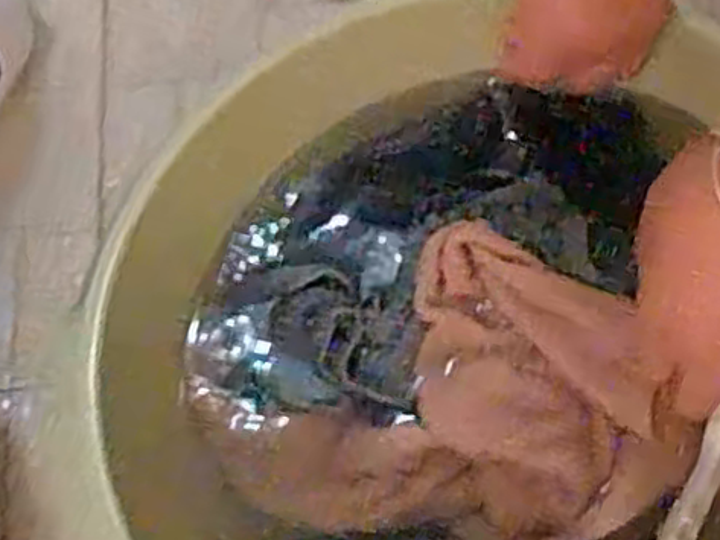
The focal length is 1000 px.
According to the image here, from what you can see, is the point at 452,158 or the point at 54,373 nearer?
the point at 452,158

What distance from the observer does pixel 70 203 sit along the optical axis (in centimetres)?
66.6

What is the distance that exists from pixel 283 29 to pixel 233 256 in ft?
0.733

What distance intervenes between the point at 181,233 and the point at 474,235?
21.8 centimetres

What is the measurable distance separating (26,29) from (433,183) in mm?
320

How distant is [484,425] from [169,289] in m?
0.243

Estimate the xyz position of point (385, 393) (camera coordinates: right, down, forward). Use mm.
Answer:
(13, 60, 488)

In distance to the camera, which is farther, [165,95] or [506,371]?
[165,95]

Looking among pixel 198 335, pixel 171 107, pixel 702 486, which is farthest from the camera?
pixel 171 107

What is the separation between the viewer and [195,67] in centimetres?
68.8

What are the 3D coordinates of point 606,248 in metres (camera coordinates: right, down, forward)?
(0.121, -0.011, 0.484)

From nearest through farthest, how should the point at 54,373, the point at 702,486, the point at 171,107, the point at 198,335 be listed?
the point at 702,486
the point at 198,335
the point at 54,373
the point at 171,107

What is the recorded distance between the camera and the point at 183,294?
639 millimetres

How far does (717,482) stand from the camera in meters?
0.446

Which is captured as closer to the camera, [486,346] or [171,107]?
[486,346]

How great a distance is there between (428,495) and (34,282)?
0.301 metres

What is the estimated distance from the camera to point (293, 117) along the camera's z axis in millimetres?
669

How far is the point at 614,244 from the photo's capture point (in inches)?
19.01

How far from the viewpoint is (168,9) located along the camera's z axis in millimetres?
718

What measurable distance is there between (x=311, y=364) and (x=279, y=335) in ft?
0.069

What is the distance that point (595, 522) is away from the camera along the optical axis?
449mm

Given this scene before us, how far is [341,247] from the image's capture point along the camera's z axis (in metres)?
0.513

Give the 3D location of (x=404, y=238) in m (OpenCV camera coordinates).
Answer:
(0.023, -0.016, 0.505)
